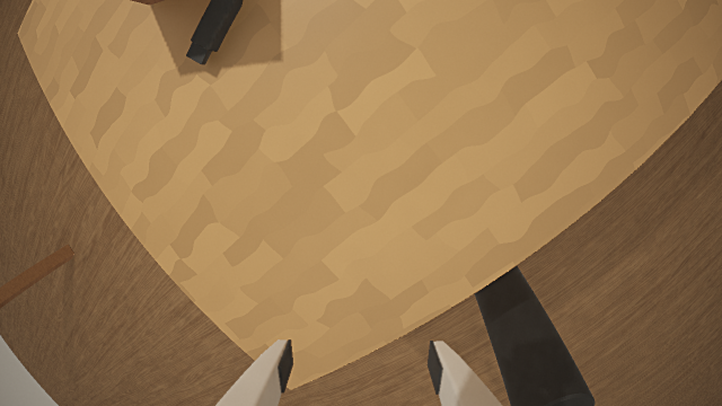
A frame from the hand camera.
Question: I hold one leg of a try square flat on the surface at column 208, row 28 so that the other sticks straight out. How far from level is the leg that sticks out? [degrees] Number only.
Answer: 89

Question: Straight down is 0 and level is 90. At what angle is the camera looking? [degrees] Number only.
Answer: 19

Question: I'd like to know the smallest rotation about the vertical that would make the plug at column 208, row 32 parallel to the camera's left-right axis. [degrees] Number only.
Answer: 58

